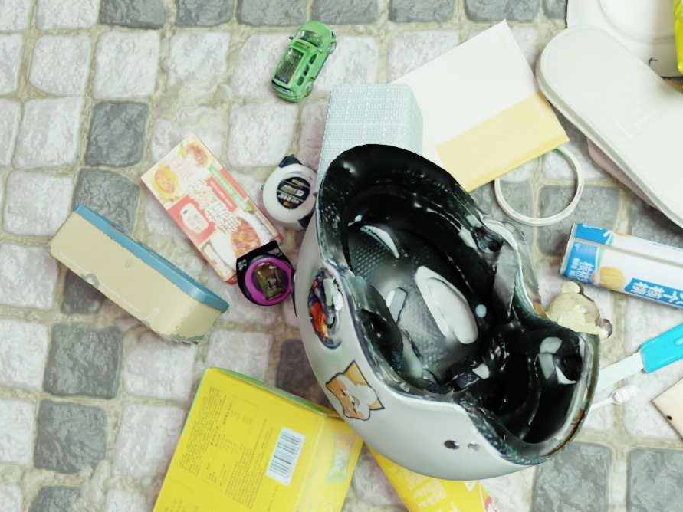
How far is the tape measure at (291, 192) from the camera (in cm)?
72.2
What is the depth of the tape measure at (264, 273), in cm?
69.6
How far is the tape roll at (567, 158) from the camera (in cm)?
69.6
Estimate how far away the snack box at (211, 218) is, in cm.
73.7
